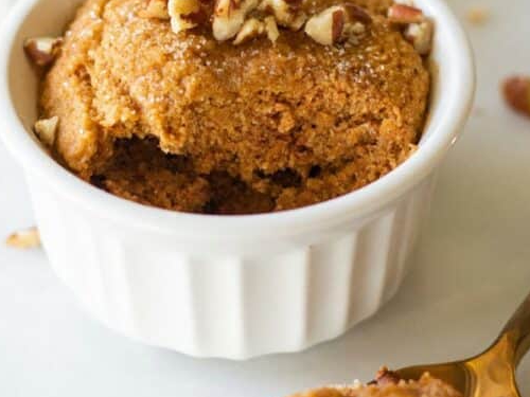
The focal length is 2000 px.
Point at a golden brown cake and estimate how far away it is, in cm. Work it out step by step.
Location: (234, 87)
Edges: (40, 90), (428, 79)
Apparent span = √((428 − 40)² + (90 − 79)²) = 388 px
Physical span ≈ 7.3 cm
Depth = focal length × physical span / apparent span = 2000 × 7.3 / 388 = 37.6 cm
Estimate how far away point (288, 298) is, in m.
0.369
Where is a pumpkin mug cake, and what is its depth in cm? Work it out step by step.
Location: (232, 129)
Edges: (0, 132), (463, 123)
Apparent span = √((463 − 0)² + (132 − 123)²) = 463 px
Physical span ≈ 8.7 cm
Depth = focal length × physical span / apparent span = 2000 × 8.7 / 463 = 37.6 cm
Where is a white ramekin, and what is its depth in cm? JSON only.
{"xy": [239, 250], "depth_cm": 35.5}
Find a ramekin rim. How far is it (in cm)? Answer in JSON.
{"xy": [262, 221], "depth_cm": 35.2}
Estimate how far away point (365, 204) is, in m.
0.356
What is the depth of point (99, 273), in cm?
37.1
